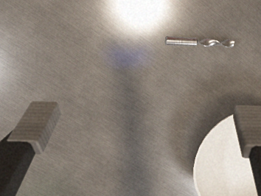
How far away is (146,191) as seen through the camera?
15.82 inches

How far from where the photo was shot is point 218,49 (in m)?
0.34

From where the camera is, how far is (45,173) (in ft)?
1.28

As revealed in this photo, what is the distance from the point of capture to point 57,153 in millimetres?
383

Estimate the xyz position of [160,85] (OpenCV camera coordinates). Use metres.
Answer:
(0.041, -0.017, 0.354)

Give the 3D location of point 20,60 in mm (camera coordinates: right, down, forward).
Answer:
(-133, -48, 346)

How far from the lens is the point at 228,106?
362mm

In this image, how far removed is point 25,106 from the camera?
36.3cm

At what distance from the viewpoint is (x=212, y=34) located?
332mm

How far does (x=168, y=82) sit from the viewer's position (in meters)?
0.35
